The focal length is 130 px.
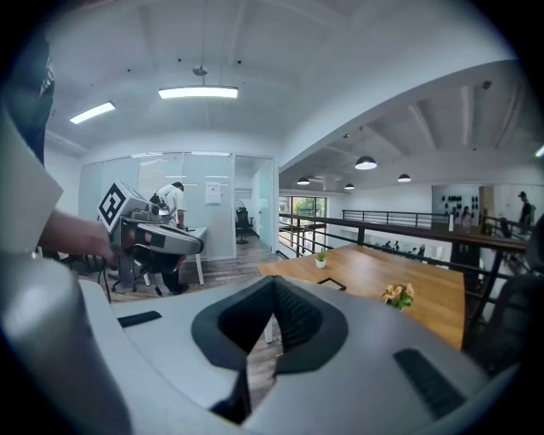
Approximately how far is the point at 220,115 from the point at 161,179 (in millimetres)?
1885

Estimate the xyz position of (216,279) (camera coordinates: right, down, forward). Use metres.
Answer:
(-0.925, 1.057, 1.822)

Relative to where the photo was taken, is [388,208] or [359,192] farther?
[359,192]

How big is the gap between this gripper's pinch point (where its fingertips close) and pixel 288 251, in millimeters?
2915

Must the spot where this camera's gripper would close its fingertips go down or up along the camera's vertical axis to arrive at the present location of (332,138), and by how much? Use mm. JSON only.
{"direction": "up", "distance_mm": 1135}

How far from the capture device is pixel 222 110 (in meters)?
2.21

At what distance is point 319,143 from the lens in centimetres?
176.4

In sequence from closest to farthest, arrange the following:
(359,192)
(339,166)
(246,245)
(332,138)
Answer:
(332,138)
(246,245)
(339,166)
(359,192)

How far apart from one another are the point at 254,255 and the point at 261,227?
3.352 feet

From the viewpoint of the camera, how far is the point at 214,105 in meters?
2.05

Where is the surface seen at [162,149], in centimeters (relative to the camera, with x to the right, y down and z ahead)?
(-232.6, -134.5, 200.8)

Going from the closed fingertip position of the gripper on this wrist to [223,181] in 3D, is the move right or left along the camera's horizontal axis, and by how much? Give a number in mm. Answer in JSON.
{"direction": "left", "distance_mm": 1055}

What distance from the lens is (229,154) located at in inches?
100.34

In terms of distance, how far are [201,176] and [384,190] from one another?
7041mm

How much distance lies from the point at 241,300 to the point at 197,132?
10.750 feet

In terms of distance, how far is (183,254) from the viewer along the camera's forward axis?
0.521ft

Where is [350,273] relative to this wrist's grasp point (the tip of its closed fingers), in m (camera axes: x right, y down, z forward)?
(0.454, 0.297, 0.537)

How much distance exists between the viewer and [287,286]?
3.45 inches

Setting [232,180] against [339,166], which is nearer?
[232,180]

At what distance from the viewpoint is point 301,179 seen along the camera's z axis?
5.03 m

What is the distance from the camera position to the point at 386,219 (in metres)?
4.79

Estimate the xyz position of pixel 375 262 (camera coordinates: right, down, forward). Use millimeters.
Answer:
(703, 339, 722)

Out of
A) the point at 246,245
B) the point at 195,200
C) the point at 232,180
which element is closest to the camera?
the point at 195,200

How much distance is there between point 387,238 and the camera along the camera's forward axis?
14.490ft

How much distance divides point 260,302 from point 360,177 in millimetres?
7152

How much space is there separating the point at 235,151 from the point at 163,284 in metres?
2.83

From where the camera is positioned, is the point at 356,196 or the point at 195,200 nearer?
the point at 195,200
